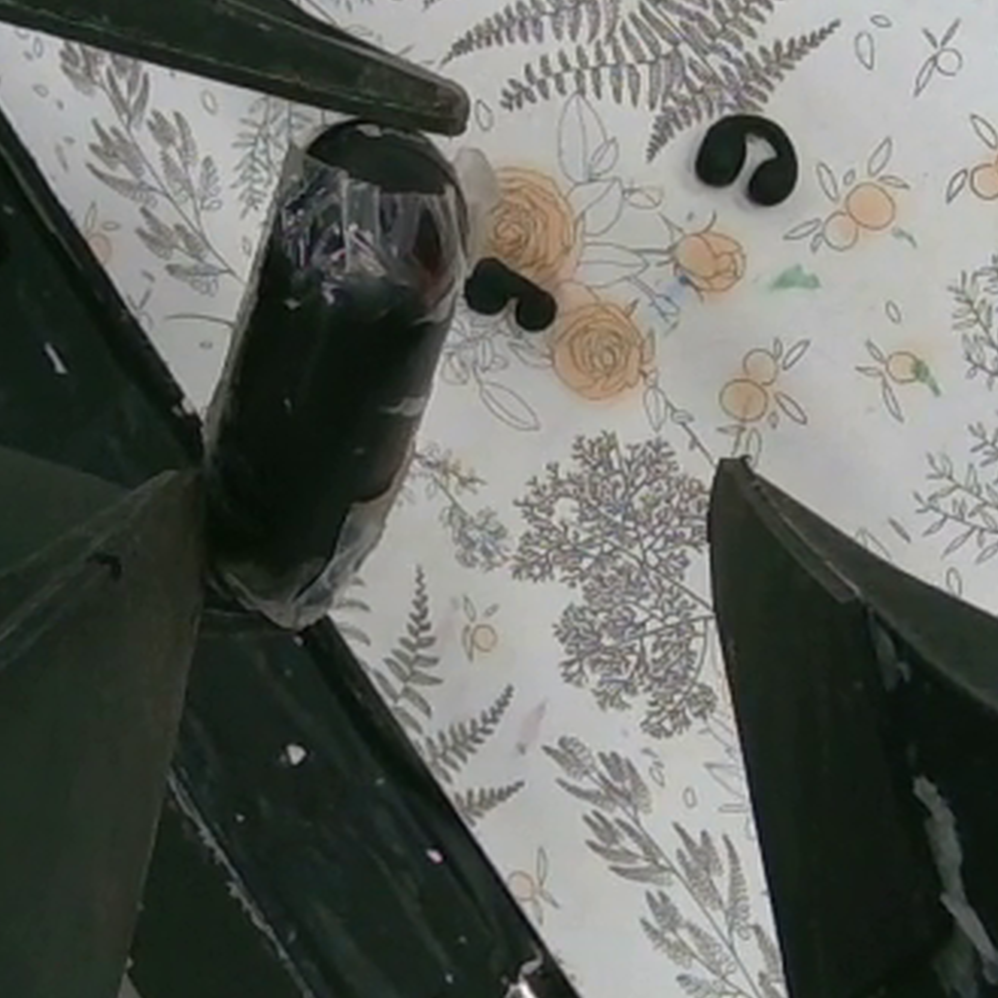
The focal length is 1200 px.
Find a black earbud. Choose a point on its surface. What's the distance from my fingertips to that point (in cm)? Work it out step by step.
Where the fingertips would meet: pixel (457, 497), depth ≈ 14.9 cm
Black earbud: pixel (726, 147), depth ≈ 31.3 cm
Ahead = object depth − fingertip depth = 31.3 − 14.9 = 16.4 cm
Right of the fingertips ≈ 6.9 cm
Down from the fingertips ≈ -7.1 cm
Straight-line distance = √(ahead² + right² + down²) = √(16.4² + 6.9² + (-7.1)²) = 19.2 cm
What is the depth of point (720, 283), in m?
0.325
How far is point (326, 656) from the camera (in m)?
0.367
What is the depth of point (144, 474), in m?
0.386
